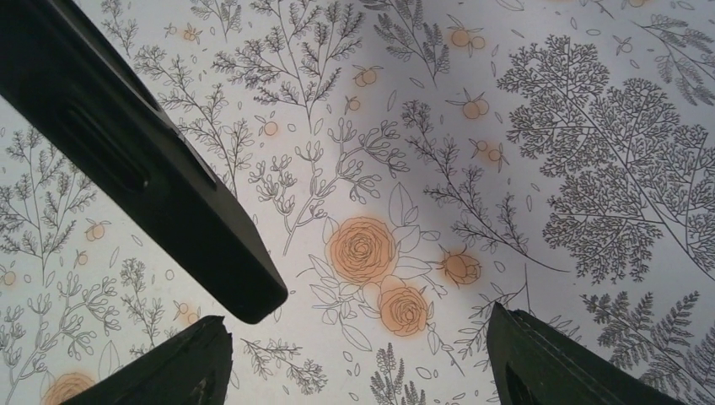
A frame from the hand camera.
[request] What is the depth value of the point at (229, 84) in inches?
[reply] 9.4 inches
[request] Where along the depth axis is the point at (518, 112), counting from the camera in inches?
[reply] 8.2 inches
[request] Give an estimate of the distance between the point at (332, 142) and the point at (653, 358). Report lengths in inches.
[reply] 8.1 inches
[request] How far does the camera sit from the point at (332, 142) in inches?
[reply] 8.8 inches
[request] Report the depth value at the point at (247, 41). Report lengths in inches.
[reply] 9.6 inches
